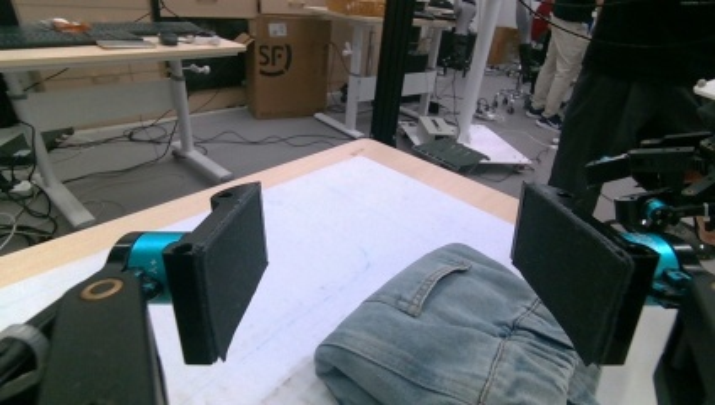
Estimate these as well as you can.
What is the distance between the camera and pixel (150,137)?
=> Looks like 2.140m.
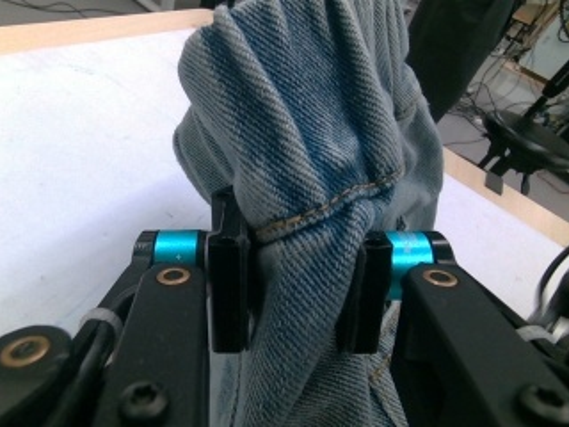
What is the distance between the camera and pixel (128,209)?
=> Looks like 0.214m.
